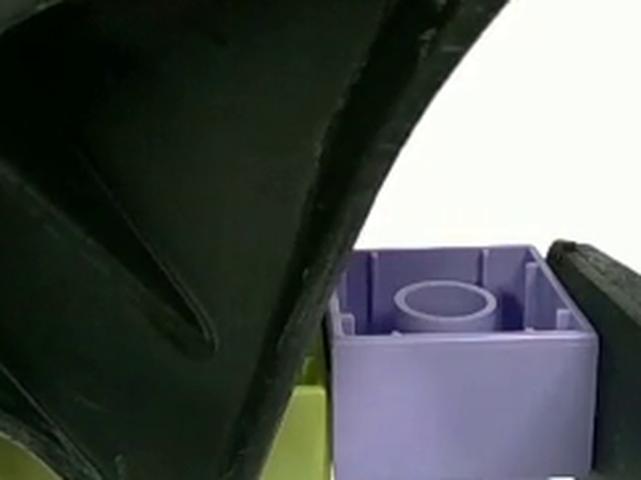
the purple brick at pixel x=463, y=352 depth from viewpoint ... 123mm.
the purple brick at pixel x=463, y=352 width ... 31mm.
